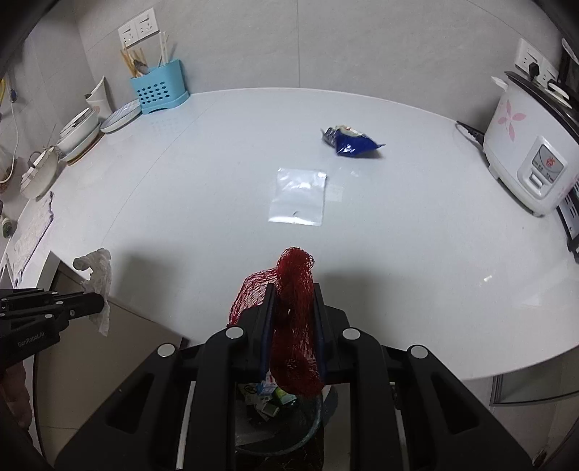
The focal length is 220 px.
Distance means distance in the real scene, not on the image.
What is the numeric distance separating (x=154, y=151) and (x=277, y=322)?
420mm

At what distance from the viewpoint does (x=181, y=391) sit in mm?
55

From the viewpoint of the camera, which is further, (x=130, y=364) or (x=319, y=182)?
(x=319, y=182)

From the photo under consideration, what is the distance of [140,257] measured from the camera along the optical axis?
0.745ft

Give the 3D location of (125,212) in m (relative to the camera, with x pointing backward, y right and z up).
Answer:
(-0.269, -0.259, 0.035)

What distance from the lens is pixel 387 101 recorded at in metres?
0.426

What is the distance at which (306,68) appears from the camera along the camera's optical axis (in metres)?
0.411

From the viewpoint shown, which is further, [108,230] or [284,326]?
[108,230]

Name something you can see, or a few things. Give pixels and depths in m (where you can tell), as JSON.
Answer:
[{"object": "bunched red mesh bag", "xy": [295, 312]}, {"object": "crumpled blue snack bag", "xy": [349, 141], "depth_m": 0.282}, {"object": "white rice cooker", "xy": [525, 151]}, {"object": "bin", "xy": [311, 424]}, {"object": "blue utensil holder", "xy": [159, 90], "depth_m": 0.419}, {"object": "flat clear plastic pouch", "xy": [299, 195]}]

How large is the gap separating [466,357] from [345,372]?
0.197 m

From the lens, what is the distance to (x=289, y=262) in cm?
10.5

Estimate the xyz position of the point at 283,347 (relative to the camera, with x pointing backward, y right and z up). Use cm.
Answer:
(-9.6, -0.5, -5.3)

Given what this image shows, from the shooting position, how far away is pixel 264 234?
0.779ft

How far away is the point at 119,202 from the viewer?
0.927ft

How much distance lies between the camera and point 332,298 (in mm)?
198

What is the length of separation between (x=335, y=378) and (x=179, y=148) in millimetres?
413

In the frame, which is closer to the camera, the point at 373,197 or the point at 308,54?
the point at 373,197

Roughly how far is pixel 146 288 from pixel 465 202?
1.435 ft
